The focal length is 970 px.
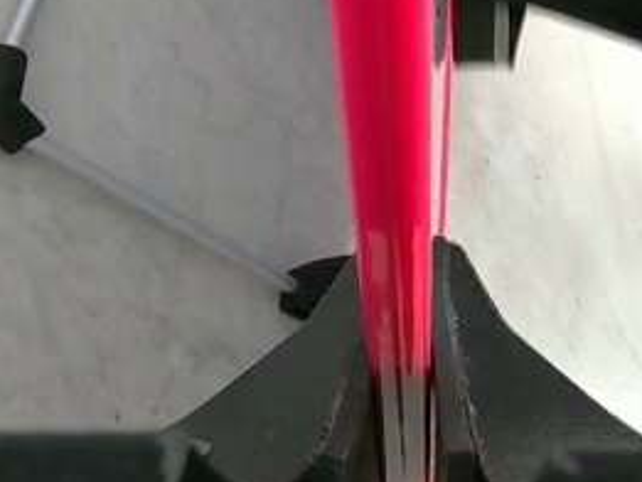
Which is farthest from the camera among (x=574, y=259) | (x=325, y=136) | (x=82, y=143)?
(x=574, y=259)

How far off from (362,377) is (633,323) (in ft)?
1.342

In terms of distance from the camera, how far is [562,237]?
1.437 feet

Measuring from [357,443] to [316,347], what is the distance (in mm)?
21

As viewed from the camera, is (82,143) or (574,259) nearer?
(82,143)

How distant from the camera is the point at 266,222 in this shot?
0.932ft

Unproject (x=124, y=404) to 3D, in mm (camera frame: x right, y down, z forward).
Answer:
(-45, 37, 231)

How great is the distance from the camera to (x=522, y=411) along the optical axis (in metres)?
0.083

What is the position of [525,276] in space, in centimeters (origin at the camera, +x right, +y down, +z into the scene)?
(8.5, 1.5, 39.6)

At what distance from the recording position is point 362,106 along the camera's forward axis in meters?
0.062

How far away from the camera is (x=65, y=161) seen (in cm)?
23.5

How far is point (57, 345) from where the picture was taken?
8.77 inches

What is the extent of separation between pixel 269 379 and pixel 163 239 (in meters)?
0.163

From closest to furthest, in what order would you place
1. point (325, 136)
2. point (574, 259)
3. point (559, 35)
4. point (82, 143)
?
point (82, 143)
point (325, 136)
point (574, 259)
point (559, 35)

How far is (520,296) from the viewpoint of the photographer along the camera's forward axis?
388mm

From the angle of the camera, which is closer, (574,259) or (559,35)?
(574,259)

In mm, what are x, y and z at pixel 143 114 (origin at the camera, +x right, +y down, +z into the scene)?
(-46, -34, 258)

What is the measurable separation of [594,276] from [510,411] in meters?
0.387

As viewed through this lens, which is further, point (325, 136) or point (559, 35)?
point (559, 35)

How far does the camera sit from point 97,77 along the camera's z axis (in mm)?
250

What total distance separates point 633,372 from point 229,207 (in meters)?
0.263

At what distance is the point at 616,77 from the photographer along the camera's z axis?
0.567 metres
